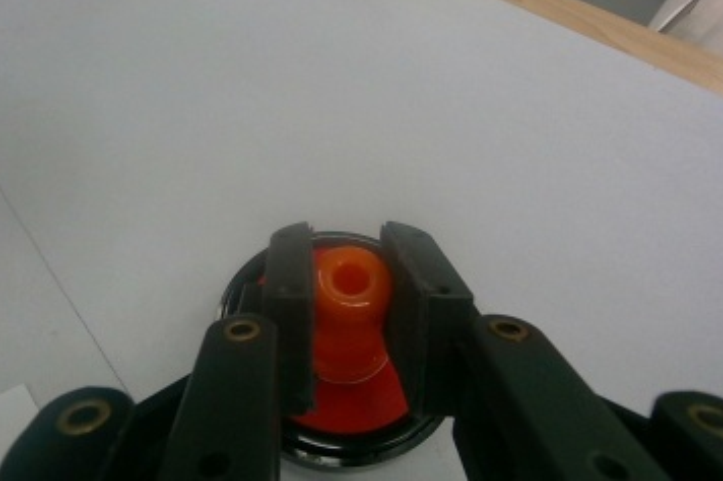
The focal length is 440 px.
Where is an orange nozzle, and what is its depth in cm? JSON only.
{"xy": [352, 275], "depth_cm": 9.2}
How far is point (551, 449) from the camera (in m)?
0.046
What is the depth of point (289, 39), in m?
0.234
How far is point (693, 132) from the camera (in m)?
0.204
